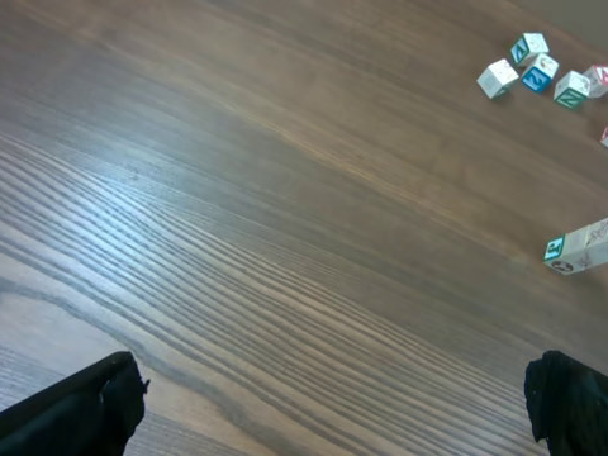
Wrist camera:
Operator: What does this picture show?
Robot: A wood-grain surface seen from above, with several small white blocks with coloured markings at the right and two black gripper fingers at the bottom corners.
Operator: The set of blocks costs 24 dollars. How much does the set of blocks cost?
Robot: 24 dollars
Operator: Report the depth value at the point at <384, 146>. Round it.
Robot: 45 cm
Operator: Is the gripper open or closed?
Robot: Open
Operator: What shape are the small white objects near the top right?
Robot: Cubes
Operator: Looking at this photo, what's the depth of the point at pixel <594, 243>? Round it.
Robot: 36 cm
